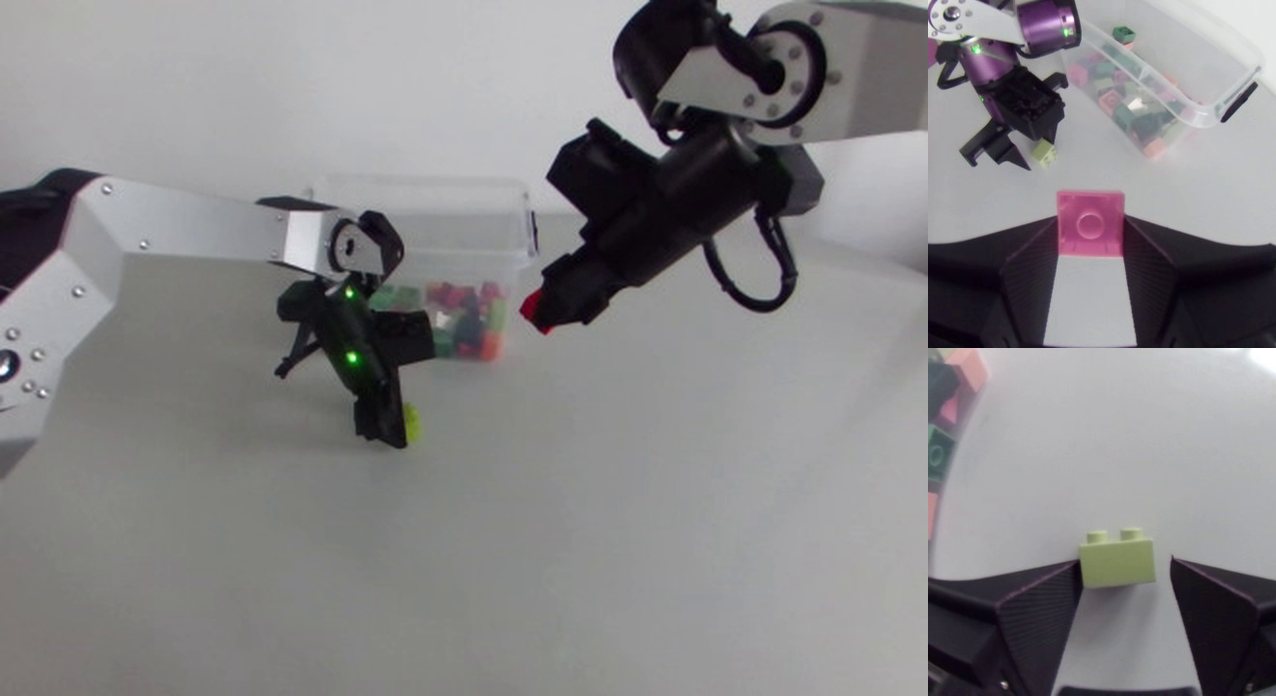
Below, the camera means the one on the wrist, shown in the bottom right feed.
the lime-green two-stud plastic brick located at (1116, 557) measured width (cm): 2.1
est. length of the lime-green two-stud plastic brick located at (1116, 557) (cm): 3.1
